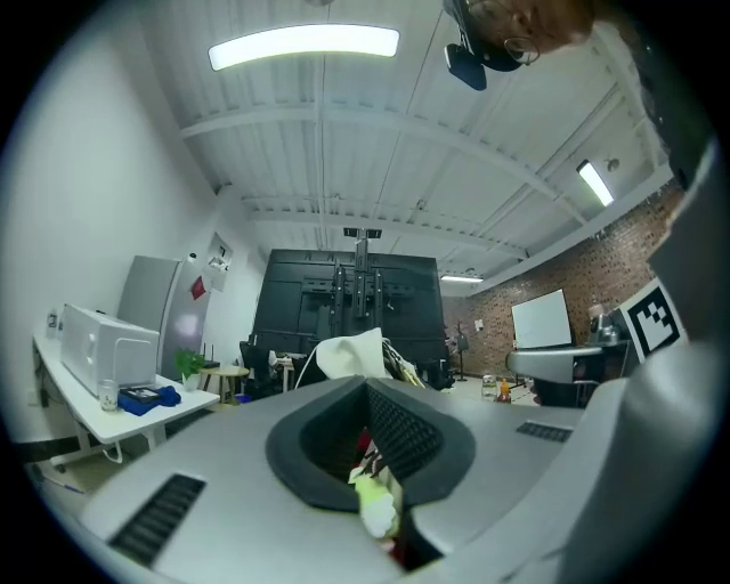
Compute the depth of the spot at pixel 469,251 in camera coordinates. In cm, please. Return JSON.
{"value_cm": 361}
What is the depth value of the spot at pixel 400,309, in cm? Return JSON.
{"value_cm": 106}
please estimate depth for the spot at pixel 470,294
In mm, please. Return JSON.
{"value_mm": 5056}
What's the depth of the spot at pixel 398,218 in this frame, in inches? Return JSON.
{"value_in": 109}
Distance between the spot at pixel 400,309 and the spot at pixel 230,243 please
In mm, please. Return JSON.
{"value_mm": 2545}
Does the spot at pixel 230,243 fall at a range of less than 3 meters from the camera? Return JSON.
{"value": true}
